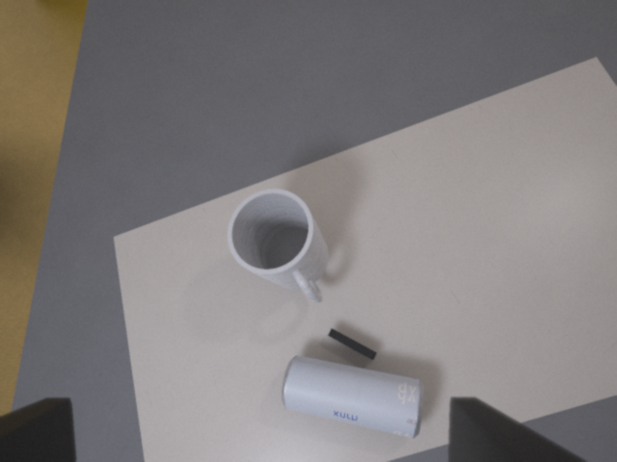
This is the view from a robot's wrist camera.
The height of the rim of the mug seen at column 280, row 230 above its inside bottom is 10.4 centimeters.
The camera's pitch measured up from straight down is 21°.
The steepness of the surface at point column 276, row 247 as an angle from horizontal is 1°.
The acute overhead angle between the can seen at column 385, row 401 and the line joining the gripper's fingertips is 11°.
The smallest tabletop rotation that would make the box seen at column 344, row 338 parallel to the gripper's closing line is 29°.
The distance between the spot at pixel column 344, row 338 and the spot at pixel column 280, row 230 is 14.6 centimeters.
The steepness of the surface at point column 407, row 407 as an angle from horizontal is 3°.
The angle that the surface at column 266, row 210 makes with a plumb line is 1°.
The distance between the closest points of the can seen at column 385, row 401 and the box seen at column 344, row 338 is 1.1 centimeters.
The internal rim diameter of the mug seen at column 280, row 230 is 7.5 centimeters.
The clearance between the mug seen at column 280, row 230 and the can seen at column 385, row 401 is 5.8 centimeters.
